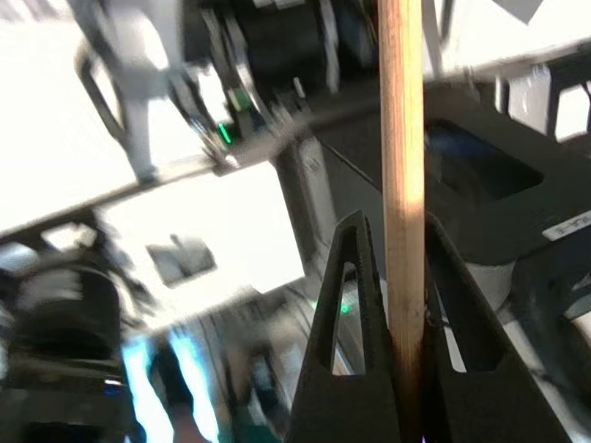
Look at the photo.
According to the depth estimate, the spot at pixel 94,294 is 39.4cm from the camera.
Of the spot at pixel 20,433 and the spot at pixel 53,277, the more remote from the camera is the spot at pixel 53,277.
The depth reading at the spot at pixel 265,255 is 47.3cm.
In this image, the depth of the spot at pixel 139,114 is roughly 73.0cm.
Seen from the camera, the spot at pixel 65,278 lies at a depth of 39.7cm.
